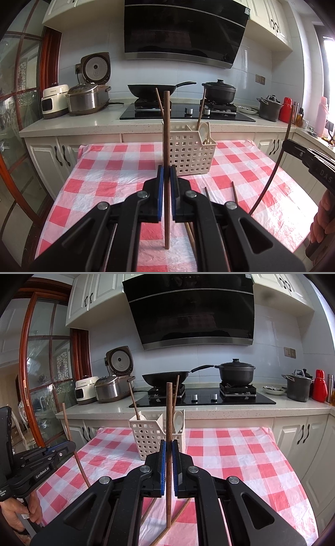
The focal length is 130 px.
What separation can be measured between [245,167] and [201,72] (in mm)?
935

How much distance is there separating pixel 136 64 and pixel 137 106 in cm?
48.6

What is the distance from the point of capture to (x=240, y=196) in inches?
11.58

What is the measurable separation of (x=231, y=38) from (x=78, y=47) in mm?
1335

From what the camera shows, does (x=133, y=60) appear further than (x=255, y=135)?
Yes

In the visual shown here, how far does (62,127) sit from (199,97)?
109.6 centimetres

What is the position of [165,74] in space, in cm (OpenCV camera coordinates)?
(-0.8, -54.2, 100.7)

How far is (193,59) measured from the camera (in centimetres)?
90.4

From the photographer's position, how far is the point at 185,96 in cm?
111.7

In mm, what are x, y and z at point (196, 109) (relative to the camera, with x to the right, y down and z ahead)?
(195, -185, 823)

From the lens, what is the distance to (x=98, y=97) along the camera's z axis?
28.51 inches

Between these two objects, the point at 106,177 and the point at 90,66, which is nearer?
the point at 106,177

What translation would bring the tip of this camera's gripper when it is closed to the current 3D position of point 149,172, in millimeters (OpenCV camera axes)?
(-56, 75, 268)

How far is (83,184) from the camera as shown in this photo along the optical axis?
0.311 m

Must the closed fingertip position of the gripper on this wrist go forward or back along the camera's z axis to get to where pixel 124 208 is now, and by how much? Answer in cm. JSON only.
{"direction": "back", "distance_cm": 7.1}

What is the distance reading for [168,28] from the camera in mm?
665

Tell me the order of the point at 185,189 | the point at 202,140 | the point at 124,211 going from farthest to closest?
1. the point at 202,140
2. the point at 185,189
3. the point at 124,211

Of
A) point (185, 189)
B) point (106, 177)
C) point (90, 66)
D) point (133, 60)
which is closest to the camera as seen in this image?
point (185, 189)

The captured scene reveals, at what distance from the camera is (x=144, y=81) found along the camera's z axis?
1011mm

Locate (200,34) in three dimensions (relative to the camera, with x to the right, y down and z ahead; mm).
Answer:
(252, -770, 709)

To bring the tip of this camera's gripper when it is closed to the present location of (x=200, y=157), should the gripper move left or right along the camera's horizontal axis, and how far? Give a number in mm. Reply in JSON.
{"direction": "right", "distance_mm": 97}

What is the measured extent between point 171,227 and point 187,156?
0.196 m

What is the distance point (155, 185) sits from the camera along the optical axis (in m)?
0.086

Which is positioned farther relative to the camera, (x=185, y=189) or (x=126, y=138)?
(x=126, y=138)

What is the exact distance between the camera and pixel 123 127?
52.5cm

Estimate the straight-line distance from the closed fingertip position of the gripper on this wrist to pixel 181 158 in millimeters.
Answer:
228

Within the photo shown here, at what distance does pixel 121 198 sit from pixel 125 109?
0.616m
